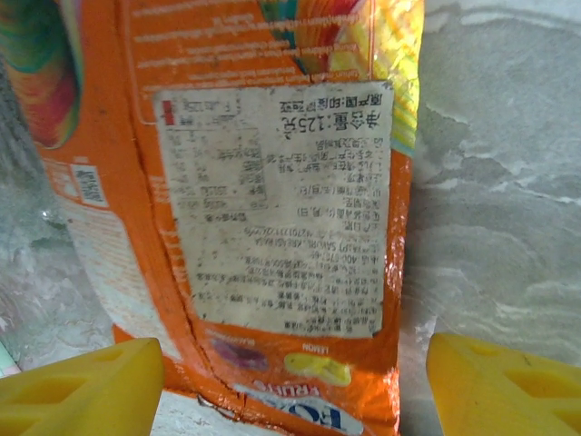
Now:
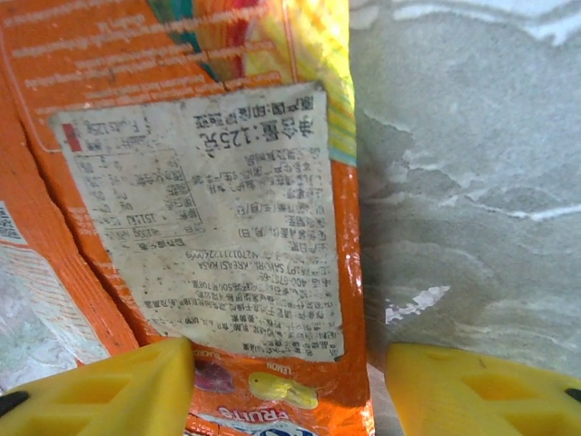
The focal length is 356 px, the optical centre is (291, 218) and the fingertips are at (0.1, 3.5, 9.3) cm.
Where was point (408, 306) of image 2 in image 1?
[451, 287]
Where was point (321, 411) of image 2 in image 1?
[353, 389]
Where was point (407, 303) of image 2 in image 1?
[451, 284]
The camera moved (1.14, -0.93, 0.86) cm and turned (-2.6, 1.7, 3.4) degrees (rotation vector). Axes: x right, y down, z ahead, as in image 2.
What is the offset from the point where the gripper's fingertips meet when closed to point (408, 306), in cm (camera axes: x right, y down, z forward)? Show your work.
Same point in image 1: (451, 287)
Lens distortion: small
With the camera's turn undone = (451, 287) rotated by (2.6, -1.7, -3.4) degrees = (441, 261)
Shift in y = 261 - 306 = -45 px
Pixels from centre = 261 - 218 = 43 px
Depth = (focal length * move down - pixels from centre * move ahead) / shift = (356 * (-0.93) - 43 * 0.86) / (-45) = (-331.08 - 36.98) / (-45) = -368.06 / (-45) = 8.2 cm
Right of the camera = (x - centre x) * depth / focal length = (408 - 291) * 8.2 / 356 = 2.7 cm
Down from the camera = (y - centre y) * depth / focal length = (306 - 218) * 8.2 / 356 = 2.0 cm
From the fingertips = (right, down, depth) - fingertips = (2.7, 2.0, 8.2) - (0.1, 3.5, 9.3) = (2.6, -1.5, -1.1) cm
Would the fingertips close on that exact spot? maybe
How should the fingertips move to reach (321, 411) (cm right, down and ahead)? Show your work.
Same point in image 1: (353, 389)
Lens distortion: small
With the camera's turn undone = (353, 389) rotated by (2.6, -1.7, -3.4) degrees = (350, 365)
Shift in y = 365 - 411 = -46 px
Pixels from centre = 365 - 218 = 147 px
Depth = (focal length * move down - pixels from centre * move ahead) / shift = (356 * (-0.93) - 147 * 0.86) / (-46) = (-331.08 - 126.42) / (-46) = -457.5 / (-46) = 9.9 cm
Right of the camera = (x - centre x) * depth / focal length = (321 - 291) * 9.9 / 356 = 0.8 cm
Down from the camera = (y - centre y) * depth / focal length = (411 - 218) * 9.9 / 356 = 5.4 cm
From the fingertips = (right, down, depth) - fingertips = (0.8, 5.4, 9.9) - (0.1, 3.5, 9.3) = (0.7, 1.9, 0.6) cm
Would the fingertips close on that exact spot? no
